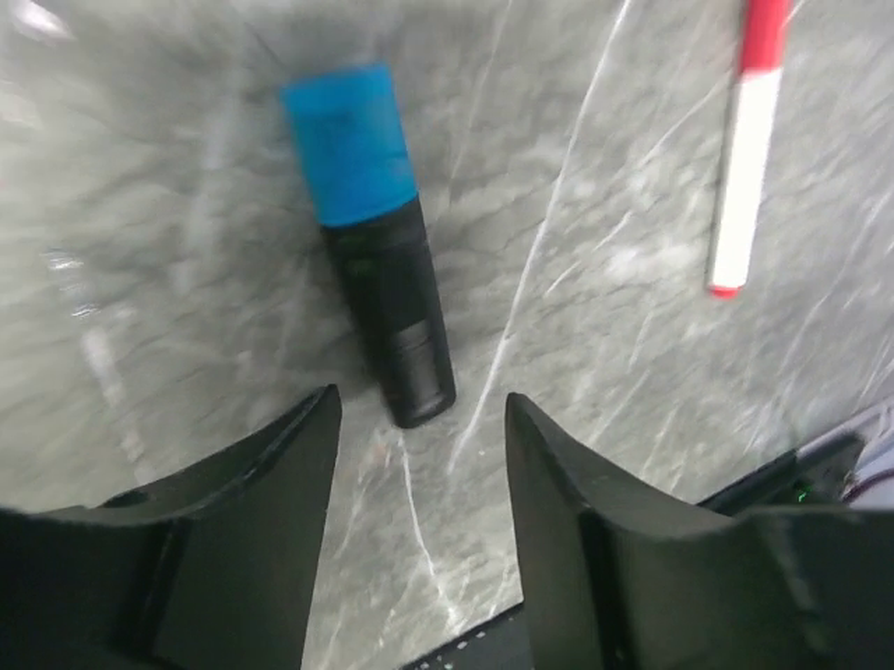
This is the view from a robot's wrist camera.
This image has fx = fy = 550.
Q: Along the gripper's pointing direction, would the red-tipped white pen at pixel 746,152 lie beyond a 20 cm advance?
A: no
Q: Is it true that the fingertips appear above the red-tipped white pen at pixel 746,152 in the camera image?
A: no
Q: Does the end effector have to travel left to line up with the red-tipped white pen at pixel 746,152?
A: no
